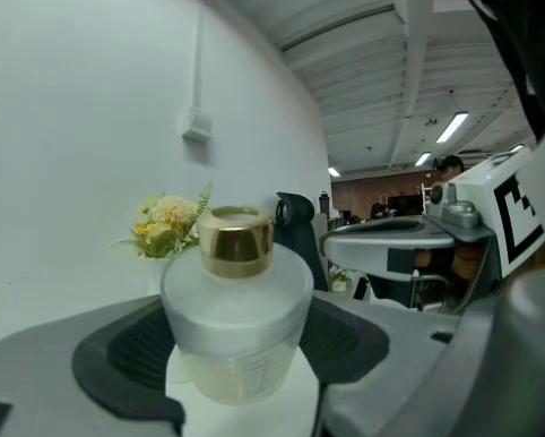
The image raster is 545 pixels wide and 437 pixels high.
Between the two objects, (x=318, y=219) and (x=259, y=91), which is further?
(x=318, y=219)

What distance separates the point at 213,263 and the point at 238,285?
0.014 metres

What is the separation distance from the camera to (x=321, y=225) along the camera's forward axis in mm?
1233

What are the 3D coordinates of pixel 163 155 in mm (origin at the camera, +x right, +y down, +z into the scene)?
(-281, -167, 370)

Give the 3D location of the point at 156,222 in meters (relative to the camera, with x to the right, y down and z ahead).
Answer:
(-0.158, 0.007, 0.200)

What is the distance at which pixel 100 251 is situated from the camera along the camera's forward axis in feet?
0.814

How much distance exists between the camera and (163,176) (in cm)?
37.6

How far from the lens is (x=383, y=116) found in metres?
2.398

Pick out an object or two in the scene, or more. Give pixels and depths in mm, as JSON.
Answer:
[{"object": "small bottle", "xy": [234, 315], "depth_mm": 59}]

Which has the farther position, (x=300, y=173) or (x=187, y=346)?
(x=300, y=173)

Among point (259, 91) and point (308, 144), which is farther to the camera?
point (308, 144)

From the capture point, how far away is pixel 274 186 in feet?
2.707

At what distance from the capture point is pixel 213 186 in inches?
20.57

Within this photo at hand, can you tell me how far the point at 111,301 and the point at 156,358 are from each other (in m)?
0.384

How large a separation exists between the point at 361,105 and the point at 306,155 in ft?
6.349

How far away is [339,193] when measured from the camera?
518.6cm

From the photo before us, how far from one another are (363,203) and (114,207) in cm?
569.8

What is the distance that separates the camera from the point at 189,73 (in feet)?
1.304
